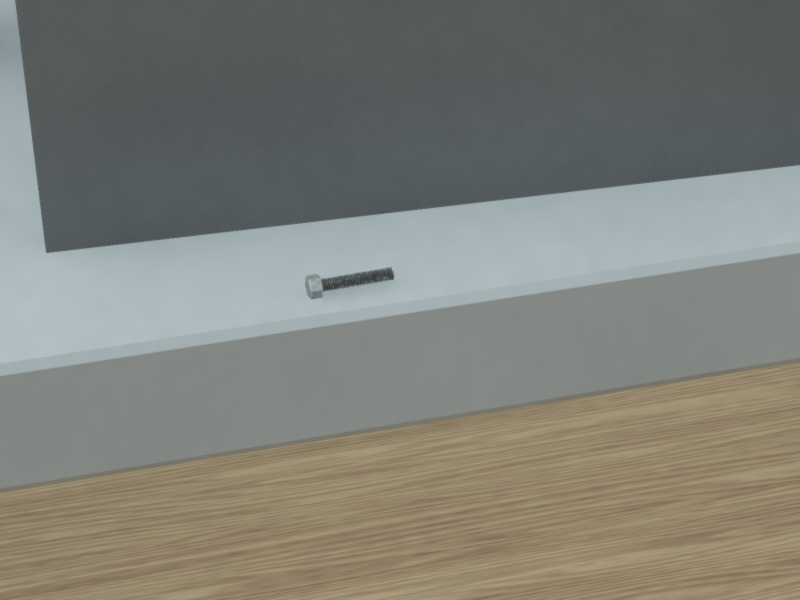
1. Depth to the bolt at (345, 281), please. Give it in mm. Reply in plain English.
Seen from the camera, the bolt at (345, 281) lies at a depth of 559 millimetres.
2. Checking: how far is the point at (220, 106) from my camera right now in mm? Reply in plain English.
The point at (220, 106) sits 593 millimetres from the camera.
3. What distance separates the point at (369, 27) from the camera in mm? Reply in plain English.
Seen from the camera, the point at (369, 27) lies at a depth of 592 millimetres.
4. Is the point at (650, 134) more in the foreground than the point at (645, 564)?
yes
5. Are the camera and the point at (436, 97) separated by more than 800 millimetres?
no
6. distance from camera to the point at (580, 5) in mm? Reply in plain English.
In this image, the depth of the point at (580, 5) is roughly 599 millimetres.
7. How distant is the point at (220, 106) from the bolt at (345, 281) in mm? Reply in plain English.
The distance of the bolt at (345, 281) from the point at (220, 106) is about 61 millimetres.
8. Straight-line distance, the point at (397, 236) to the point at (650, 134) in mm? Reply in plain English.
A string stretched from the point at (397, 236) to the point at (650, 134) would measure 69 millimetres.
